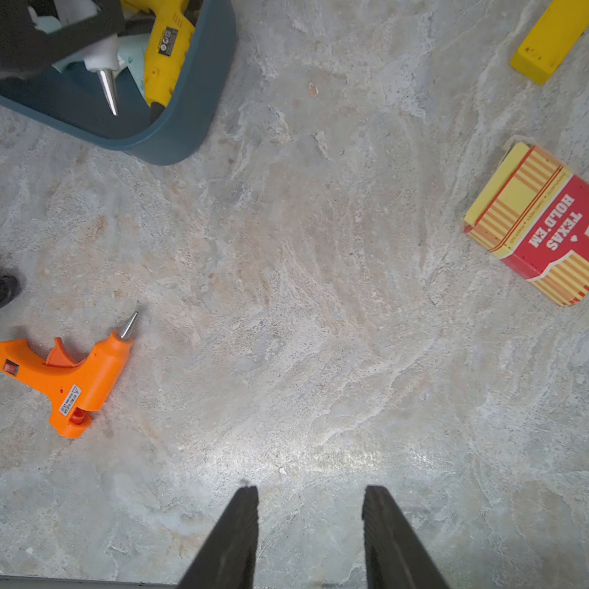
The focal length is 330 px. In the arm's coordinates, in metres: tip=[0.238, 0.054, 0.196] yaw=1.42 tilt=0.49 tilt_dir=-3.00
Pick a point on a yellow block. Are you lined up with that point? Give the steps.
Yellow block: at (568, 17)
Where the gripper would land: (346, 377)
Gap right in the image ≈ 0.156 m
Gap up in the image ≈ 0.249 m
Image right, in the arm's axes = (cos(yaw), sin(yaw)) = (cos(1.42), sin(1.42)) = (0.150, 0.989)
Image up, in the arm's axes = (-sin(yaw), cos(yaw)) = (-0.989, 0.150)
Move = gap right × image right + gap up × image up = 0.156 × (0.150, 0.989) + 0.249 × (-0.989, 0.150) = (-0.223, 0.192) m
Target = tip + move = (0.238, 0.054) + (-0.223, 0.192) = (0.015, 0.246) m
Distance to move = √((-0.223)² + 0.192²) = 0.294 m
Lined up (within 0.02 m)? 0.294 ≥ 0.02, so no
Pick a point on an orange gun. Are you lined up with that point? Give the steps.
Orange gun: at (77, 385)
Where the gripper would land: (346, 377)
Gap right in the image ≈ -0.238 m
Gap up in the image ≈ -0.012 m
Image right, in the arm's axes = (cos(yaw), sin(yaw)) = (cos(1.42), sin(1.42)) = (0.150, 0.989)
Image up, in the arm's axes = (-sin(yaw), cos(yaw)) = (-0.989, 0.150)
Move = gap right × image right + gap up × image up = -0.238 × (0.150, 0.989) + (-0.012) × (-0.989, 0.150) = (-0.024, -0.237) m
Target = tip + move = (0.238, 0.054) + (-0.024, -0.237) = (0.214, -0.183) m
Distance to move = √((-0.024)² + (-0.237)²) = 0.238 m
Lined up (within 0.02 m)? 0.238 ≥ 0.02, so no
